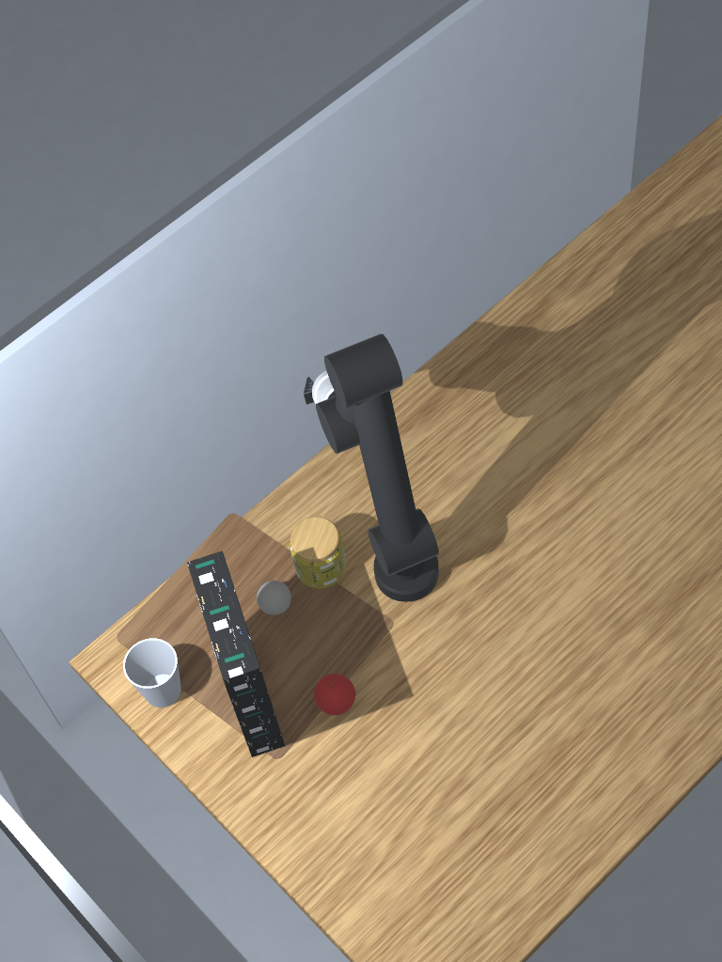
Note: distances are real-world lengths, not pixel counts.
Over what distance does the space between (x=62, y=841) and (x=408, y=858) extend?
47.05 inches

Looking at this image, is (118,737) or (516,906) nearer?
(516,906)

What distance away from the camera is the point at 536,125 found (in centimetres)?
333.0

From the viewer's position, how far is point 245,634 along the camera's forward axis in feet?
7.51

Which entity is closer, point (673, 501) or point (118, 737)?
point (673, 501)

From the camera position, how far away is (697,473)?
271.7cm

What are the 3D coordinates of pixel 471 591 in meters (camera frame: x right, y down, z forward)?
(0.183, 0.183, 2.635)

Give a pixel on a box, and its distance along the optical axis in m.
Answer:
(235,653), 2.275 m

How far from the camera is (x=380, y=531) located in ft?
8.32

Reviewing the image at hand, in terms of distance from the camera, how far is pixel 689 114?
4275 millimetres

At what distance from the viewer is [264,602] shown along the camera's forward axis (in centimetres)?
259.9

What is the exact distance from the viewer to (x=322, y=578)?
262.0cm

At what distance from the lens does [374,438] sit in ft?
7.73

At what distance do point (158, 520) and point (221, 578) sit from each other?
0.91m

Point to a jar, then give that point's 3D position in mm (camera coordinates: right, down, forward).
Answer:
(318, 552), at (-69, 116, 2573)

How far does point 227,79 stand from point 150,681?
2387mm

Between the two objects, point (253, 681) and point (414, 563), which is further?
point (414, 563)

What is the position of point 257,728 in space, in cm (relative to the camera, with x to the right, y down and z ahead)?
(-15.9, 37.8, 242.7)

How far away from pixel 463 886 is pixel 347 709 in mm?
328
